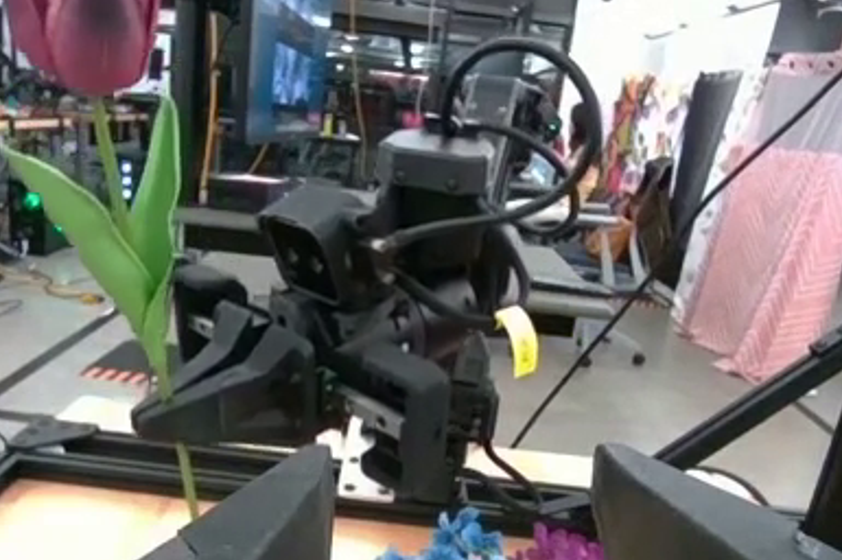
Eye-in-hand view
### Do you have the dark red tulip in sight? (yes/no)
yes

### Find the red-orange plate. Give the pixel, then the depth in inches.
I can't spot any red-orange plate.

